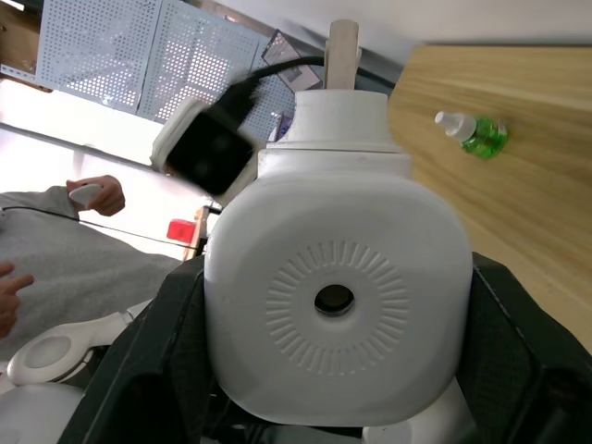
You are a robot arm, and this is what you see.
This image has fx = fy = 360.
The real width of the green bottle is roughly 3.6 cm.
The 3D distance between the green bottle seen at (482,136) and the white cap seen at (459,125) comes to 3.0 cm.
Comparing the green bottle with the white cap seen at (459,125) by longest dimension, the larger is the green bottle.
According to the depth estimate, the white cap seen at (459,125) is 39.0 cm from the camera.
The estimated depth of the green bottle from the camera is 39.3 cm.
